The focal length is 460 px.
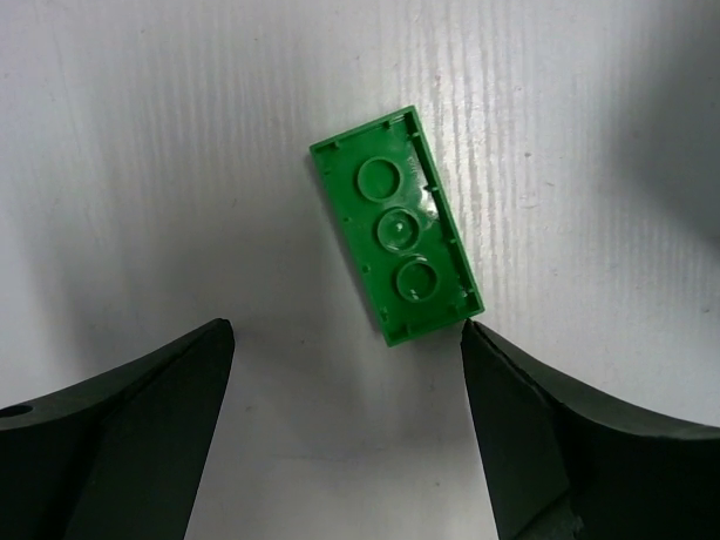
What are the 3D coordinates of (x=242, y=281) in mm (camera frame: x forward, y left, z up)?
(148, 38, -4)

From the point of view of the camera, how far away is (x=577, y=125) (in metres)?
0.141

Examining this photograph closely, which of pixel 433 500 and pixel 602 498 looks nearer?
pixel 602 498

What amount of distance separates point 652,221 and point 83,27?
0.600 feet

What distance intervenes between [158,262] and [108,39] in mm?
66

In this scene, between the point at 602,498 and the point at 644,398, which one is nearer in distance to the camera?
the point at 602,498

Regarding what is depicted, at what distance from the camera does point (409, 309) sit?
5.55 inches

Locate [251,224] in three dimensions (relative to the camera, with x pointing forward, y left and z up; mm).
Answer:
(145, 34, 14)

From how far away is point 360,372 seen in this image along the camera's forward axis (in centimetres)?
15.4

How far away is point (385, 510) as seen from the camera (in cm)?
16.4

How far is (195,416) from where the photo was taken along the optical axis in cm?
11.8

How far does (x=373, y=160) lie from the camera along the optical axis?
0.131m

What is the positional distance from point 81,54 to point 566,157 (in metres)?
0.148

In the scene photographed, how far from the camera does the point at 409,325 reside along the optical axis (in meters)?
0.141

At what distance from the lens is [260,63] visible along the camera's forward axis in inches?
5.36

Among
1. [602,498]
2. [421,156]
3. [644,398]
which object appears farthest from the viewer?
[644,398]

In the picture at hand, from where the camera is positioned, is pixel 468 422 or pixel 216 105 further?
pixel 468 422

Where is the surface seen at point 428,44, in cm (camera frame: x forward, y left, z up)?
(13.6, -2.0, 6.7)

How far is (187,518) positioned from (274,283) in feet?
0.228

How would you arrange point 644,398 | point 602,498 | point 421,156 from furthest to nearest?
1. point 644,398
2. point 421,156
3. point 602,498

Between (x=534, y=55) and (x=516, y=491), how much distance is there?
0.120 meters

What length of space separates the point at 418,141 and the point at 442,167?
0.049 feet

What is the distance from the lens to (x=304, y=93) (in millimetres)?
138
